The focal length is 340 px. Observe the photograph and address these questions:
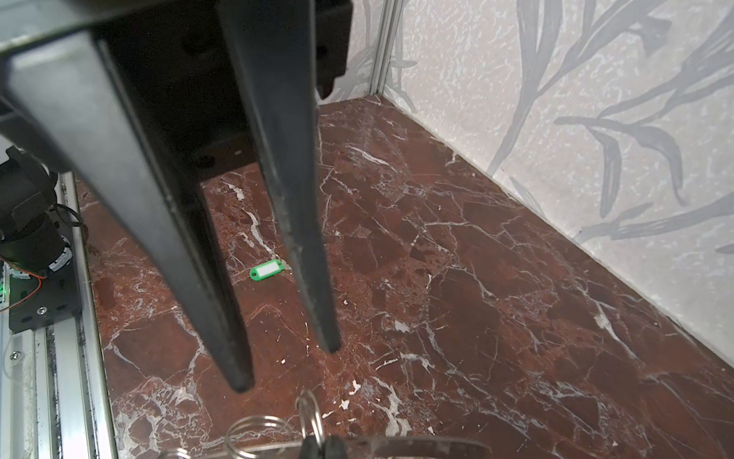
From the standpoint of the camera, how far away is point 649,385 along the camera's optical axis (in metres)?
0.46

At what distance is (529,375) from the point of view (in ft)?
1.43

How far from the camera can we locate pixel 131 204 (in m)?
0.06

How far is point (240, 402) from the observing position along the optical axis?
0.33 m

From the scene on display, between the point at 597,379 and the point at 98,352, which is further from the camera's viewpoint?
the point at 597,379

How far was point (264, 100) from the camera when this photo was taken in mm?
72

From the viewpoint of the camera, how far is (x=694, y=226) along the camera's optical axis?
54.6cm

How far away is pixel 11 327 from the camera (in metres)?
0.32

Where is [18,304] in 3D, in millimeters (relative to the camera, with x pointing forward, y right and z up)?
(336, -414, -81)

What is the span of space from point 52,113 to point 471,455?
415 mm

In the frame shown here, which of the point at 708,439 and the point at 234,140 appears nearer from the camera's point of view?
the point at 234,140

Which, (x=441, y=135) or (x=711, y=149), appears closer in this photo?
(x=711, y=149)

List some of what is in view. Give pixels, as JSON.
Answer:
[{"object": "keyring", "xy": [421, 448]}, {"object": "small split ring", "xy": [311, 416]}]

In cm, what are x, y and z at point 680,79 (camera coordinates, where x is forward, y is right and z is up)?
(52.5, 40.3, 18.1)

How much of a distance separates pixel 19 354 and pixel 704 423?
30.99 inches

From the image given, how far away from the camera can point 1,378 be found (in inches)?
11.38

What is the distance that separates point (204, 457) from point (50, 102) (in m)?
0.33

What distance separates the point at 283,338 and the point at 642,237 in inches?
22.47
